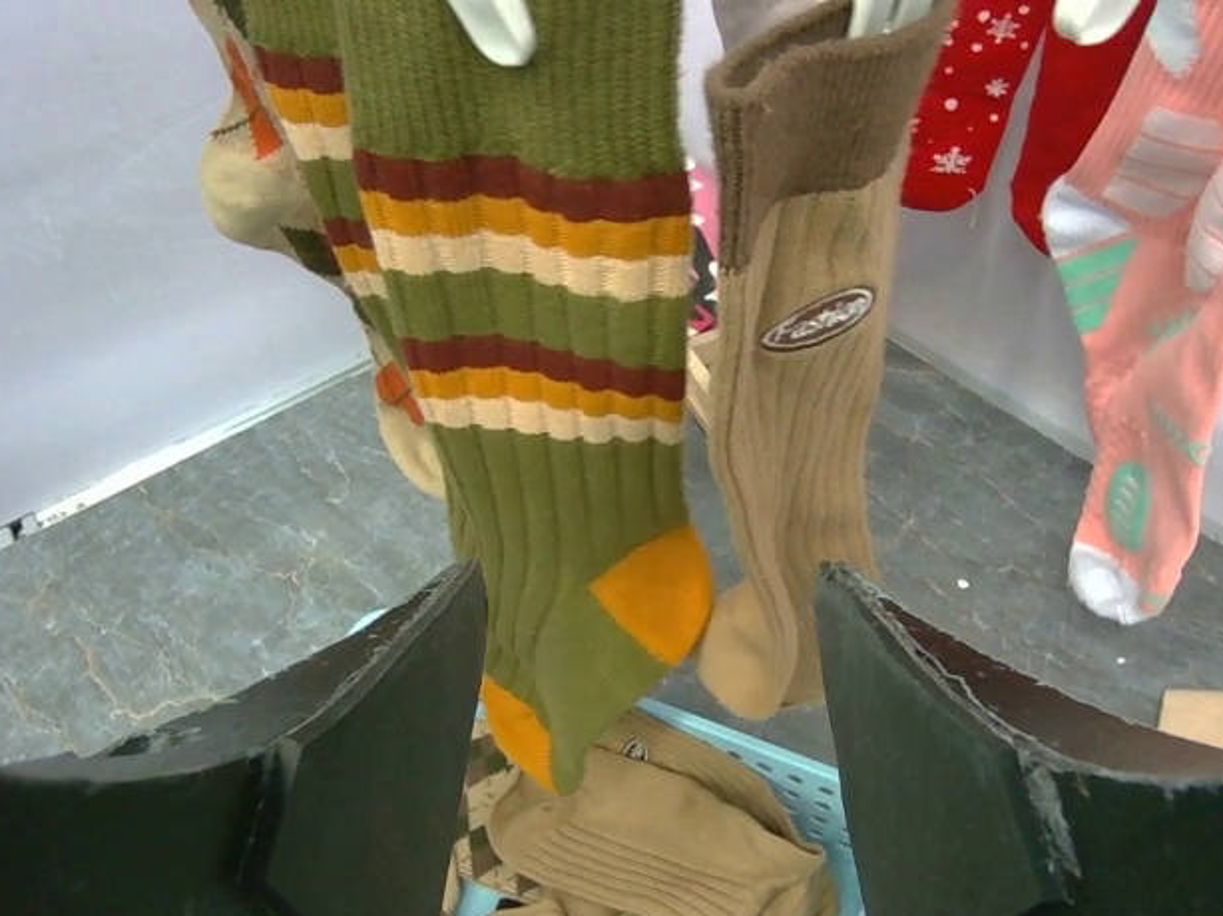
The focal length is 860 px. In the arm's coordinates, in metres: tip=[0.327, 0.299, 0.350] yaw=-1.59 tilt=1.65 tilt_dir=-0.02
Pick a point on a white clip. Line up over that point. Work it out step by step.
White clip: pixel (502, 40)
Where the gripper would land: below the image
Error right in the image ~ -0.026 m
Error up in the image ~ 0.079 m
Image right, in the arm's axes = (cos(yaw), sin(yaw)) = (cos(-1.59), sin(-1.59)) = (-0.019, -1.000)
Image up, in the arm's axes = (-sin(yaw), cos(yaw)) = (1.000, -0.019)
Move = error right * image right + error up * image up = -0.026 * (-0.019, -1.000) + 0.079 * (1.000, -0.019) = (0.079, 0.024) m
New position = tip + move = (0.327, 0.299) + (0.079, 0.024) = (0.406, 0.323) m
Distance to move = sqrt(0.079**2 + 0.024**2) = 0.083 m
Already lined up (within 0.02 m)? 0.083 >= 0.02, so no
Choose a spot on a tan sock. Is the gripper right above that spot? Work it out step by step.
Tan sock: pixel (813, 90)
Where the gripper would land: below the image
Error right in the image ~ 0.028 m
Error up in the image ~ 0.044 m
Image right, in the arm's axes = (cos(yaw), sin(yaw)) = (cos(-1.59), sin(-1.59)) = (-0.019, -1.000)
Image up, in the arm's axes = (-sin(yaw), cos(yaw)) = (1.000, -0.019)
Move = error right * image right + error up * image up = 0.028 * (-0.019, -1.000) + 0.044 * (1.000, -0.019) = (0.043, -0.029) m
New position = tip + move = (0.327, 0.299) + (0.043, -0.029) = (0.370, 0.270) m
Distance to move = sqrt(0.043**2 + (-0.029)**2) = 0.052 m
Lined up (within 0.02 m)? 0.052 >= 0.02, so no
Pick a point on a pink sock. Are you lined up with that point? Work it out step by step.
Pink sock: pixel (1188, 200)
Where the gripper would land: below the image
Error right in the image ~ 0.256 m
Error up in the image ~ 0.299 m
Image right, in the arm's axes = (cos(yaw), sin(yaw)) = (cos(-1.59), sin(-1.59)) = (-0.019, -1.000)
Image up, in the arm's axes = (-sin(yaw), cos(yaw)) = (1.000, -0.019)
Move = error right * image right + error up * image up = 0.256 * (-0.019, -1.000) + 0.299 * (1.000, -0.019) = (0.294, -0.262) m
New position = tip + move = (0.327, 0.299) + (0.294, -0.262) = (0.621, 0.037) m
Distance to move = sqrt(0.294**2 + (-0.262)**2) = 0.394 m
Lined up (within 0.02 m)? 0.394 >= 0.02, so no
